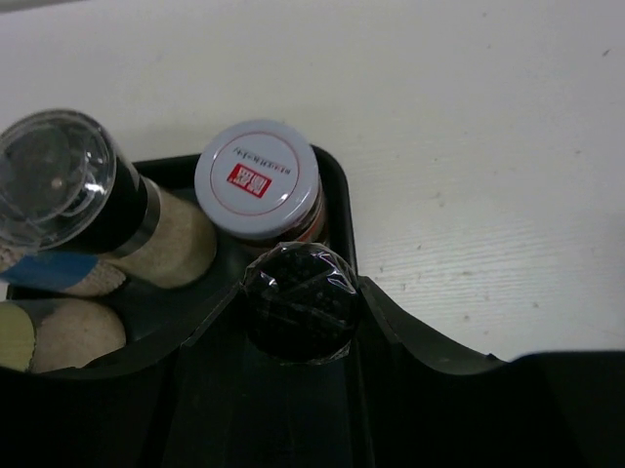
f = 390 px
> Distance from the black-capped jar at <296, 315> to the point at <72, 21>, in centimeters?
39.4 cm
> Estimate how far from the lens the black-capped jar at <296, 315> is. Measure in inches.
4.9 in
